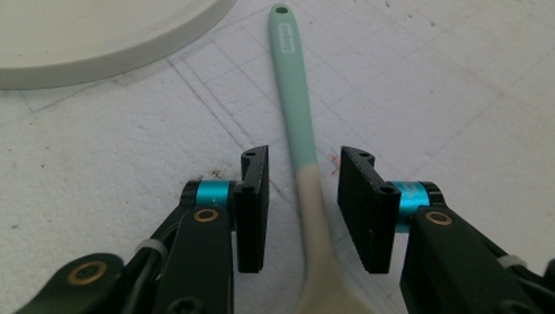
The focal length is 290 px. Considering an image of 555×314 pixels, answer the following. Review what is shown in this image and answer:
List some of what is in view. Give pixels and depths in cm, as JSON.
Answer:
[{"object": "spoon", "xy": [295, 104], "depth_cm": 13.2}]

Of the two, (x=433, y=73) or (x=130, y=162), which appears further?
(x=433, y=73)

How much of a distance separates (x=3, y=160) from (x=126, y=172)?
0.05 metres

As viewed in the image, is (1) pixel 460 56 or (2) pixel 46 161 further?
(1) pixel 460 56

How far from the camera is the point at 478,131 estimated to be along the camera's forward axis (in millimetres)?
134

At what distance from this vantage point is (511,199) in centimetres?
11.8

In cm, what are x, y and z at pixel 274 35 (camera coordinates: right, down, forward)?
(-0.2, -6.6, 15.4)

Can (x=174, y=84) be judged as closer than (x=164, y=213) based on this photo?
No

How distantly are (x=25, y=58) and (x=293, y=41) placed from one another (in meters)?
0.13

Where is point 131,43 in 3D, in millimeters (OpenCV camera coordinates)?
(-70, -54, 135)

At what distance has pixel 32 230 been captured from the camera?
0.10 m

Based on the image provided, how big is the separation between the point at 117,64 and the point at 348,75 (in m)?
0.12

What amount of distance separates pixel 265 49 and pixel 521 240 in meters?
0.14

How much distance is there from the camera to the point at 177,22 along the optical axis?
144mm

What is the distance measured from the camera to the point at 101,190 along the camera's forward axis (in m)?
0.11

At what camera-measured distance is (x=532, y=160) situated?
12.8 cm

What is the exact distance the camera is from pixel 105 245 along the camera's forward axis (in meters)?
0.10

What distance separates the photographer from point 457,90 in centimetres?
14.7
